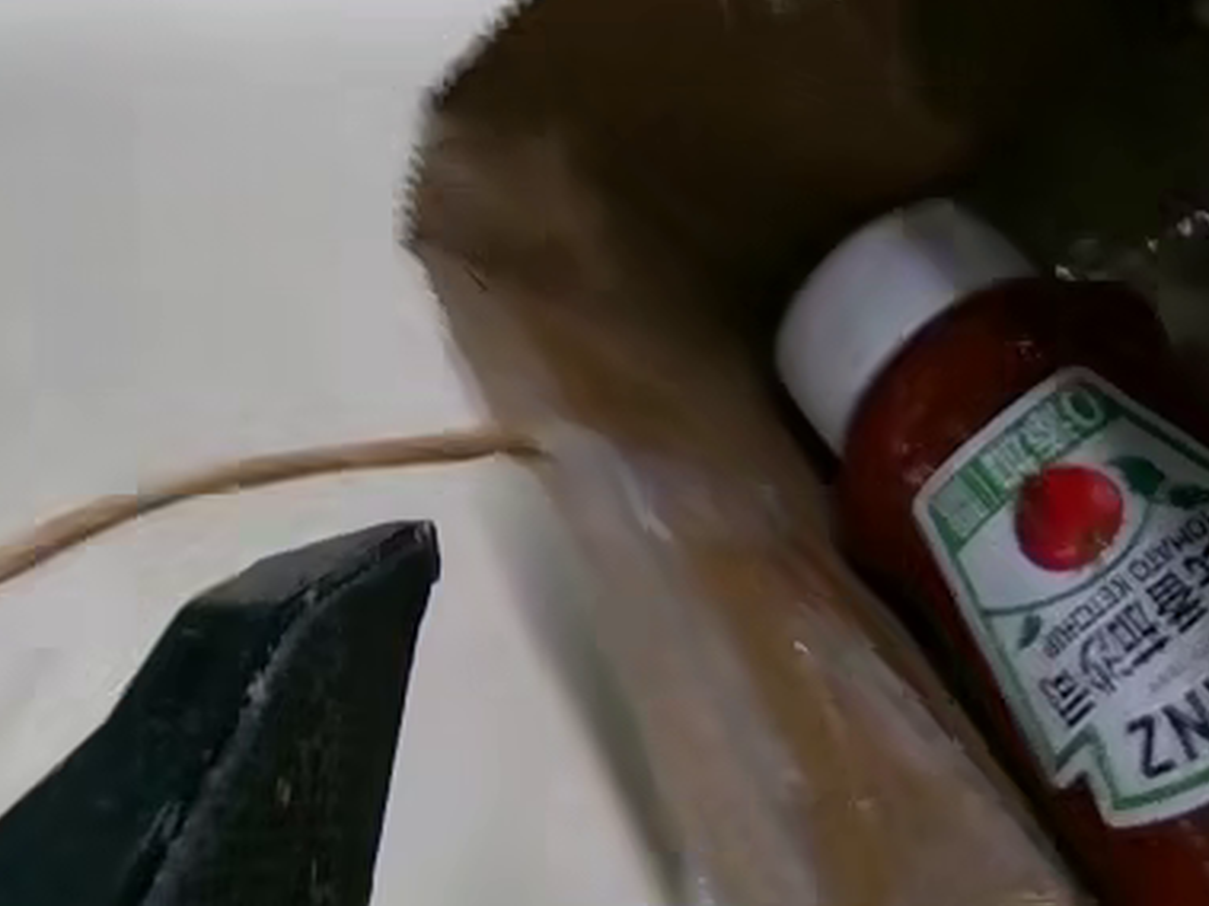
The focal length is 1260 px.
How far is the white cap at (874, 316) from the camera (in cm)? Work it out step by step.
Physical span ≈ 4.2 cm
Opposite edges: (792, 392), (980, 220)
Span in pixels = √((980 − 792)² + (392 − 220)²) = 255 px
Depth = focal length × physical span ÷ span in pixels = 1260 × 4.2 ÷ 255 = 20.8 cm
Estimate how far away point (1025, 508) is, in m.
0.177
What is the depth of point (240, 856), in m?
0.066
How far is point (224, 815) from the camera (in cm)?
6.4
